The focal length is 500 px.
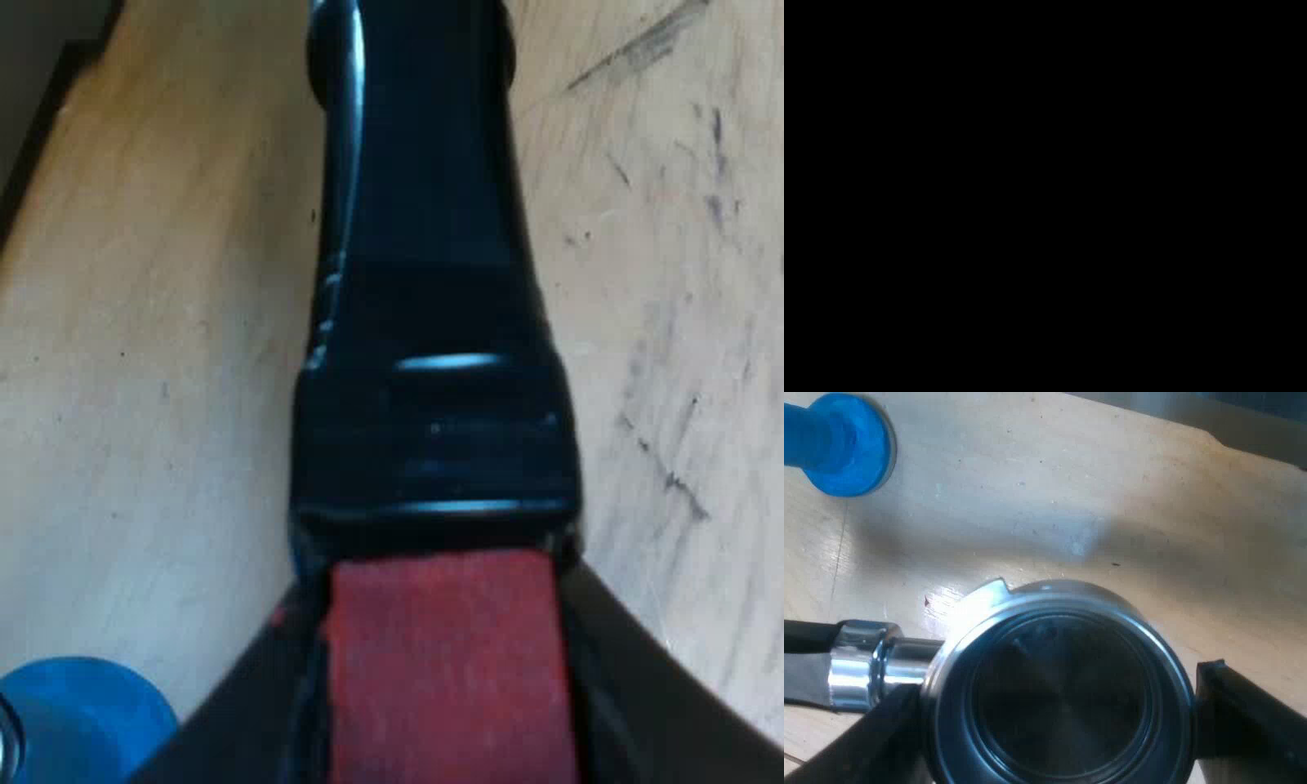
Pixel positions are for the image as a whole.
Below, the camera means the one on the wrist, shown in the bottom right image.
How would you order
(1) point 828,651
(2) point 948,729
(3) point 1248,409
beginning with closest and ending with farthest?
(2) point 948,729 < (1) point 828,651 < (3) point 1248,409

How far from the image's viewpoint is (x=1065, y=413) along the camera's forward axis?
0.239m

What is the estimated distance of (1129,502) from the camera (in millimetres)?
240

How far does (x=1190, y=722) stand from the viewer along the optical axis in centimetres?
10.7

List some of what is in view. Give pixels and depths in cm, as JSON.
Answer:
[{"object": "blue tamper", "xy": [845, 445], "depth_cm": 23.6}]

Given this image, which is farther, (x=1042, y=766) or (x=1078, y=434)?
(x=1078, y=434)

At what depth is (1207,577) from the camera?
238 millimetres

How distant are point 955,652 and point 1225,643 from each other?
0.172 meters

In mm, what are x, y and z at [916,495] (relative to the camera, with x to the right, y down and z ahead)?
(-71, -53, 261)

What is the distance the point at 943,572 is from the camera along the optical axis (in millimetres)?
265

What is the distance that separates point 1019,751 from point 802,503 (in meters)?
0.219

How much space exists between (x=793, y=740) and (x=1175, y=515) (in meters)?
0.256

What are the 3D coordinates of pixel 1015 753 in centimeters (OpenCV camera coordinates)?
(-0.9, 3.8, 12.2)

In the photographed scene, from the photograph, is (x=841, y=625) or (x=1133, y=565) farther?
(x=1133, y=565)

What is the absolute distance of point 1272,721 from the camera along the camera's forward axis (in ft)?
0.280

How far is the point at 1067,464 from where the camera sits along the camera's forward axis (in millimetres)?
243

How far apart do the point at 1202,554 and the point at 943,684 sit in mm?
167

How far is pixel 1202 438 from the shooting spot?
9.00 inches
